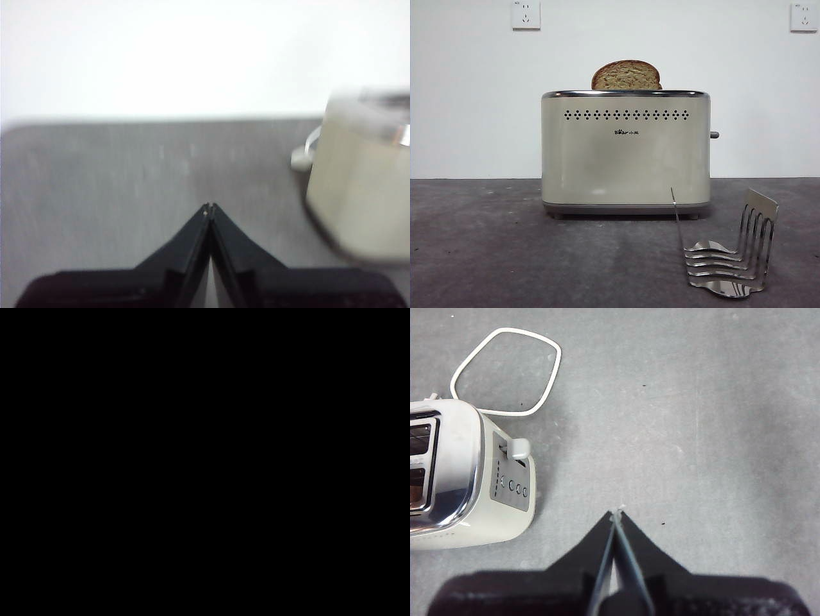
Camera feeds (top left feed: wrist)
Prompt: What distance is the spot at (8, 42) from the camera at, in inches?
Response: I'd estimate 24.7 in.

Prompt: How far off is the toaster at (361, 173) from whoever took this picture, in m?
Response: About 0.299 m from the camera.

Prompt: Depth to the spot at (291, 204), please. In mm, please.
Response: The depth is 453 mm.

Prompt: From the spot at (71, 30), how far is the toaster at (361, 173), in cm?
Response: It's about 63.3 cm.

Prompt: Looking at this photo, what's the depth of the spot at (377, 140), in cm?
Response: Its depth is about 27.4 cm.

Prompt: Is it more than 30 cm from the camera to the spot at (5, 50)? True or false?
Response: True.

